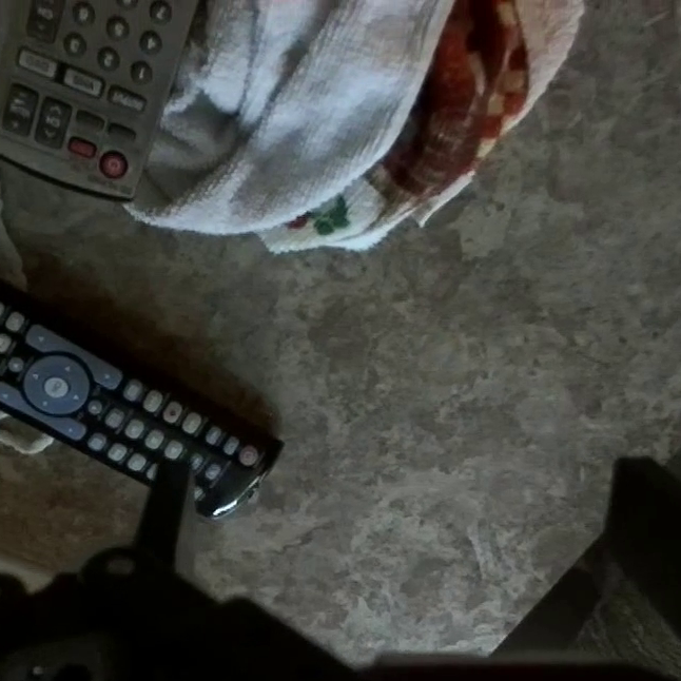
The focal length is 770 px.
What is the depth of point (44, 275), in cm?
31.9
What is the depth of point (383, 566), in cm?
40.1
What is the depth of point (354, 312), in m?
0.332
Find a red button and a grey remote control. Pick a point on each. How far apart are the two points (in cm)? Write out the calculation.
Red button: at (113, 164), depth ≈ 23.1 cm
Grey remote control: at (90, 61), depth ≈ 22.3 cm
Difference across the image ≈ 2.8 cm
Depth difference = 23.1 - 22.3 = 0.8 cm
Straight-line distance = sqrt(difference across the image^2 + depth difference^2) = sqrt(2.8^2 + 0.8^2) = 2.9 cm
